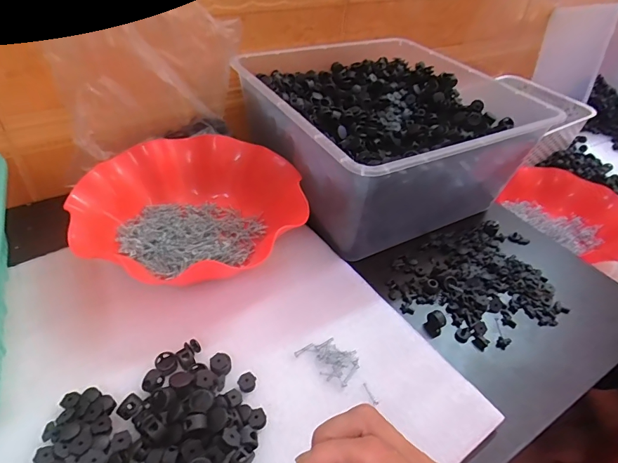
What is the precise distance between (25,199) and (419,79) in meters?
0.54

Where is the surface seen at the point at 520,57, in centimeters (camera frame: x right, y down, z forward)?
(45.7, -37.5, 86.8)

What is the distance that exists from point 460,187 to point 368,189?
0.470 feet

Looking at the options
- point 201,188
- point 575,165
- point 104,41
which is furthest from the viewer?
point 575,165

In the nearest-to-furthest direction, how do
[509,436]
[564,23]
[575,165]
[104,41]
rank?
[509,436] < [104,41] < [575,165] < [564,23]

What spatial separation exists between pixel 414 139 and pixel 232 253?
0.27 meters

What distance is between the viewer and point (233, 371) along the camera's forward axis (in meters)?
0.34

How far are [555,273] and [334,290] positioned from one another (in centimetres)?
26.1

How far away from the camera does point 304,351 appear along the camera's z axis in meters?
0.35

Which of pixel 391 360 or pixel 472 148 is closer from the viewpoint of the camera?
pixel 391 360

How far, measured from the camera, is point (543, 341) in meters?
0.39

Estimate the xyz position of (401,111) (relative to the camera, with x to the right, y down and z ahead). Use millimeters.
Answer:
(126, -164, 548)

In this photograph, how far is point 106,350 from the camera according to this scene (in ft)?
1.13

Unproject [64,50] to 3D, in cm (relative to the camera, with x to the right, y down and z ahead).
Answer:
(-23.9, -17.8, 39.3)

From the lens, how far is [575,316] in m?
0.42

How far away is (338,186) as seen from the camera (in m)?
0.39

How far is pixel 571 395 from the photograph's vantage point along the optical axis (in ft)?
1.15

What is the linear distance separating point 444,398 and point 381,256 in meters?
0.17

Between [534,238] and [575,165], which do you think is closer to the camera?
[534,238]

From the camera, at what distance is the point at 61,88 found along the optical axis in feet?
1.38

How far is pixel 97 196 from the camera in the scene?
16.82 inches

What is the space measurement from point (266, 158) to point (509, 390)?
1.111ft
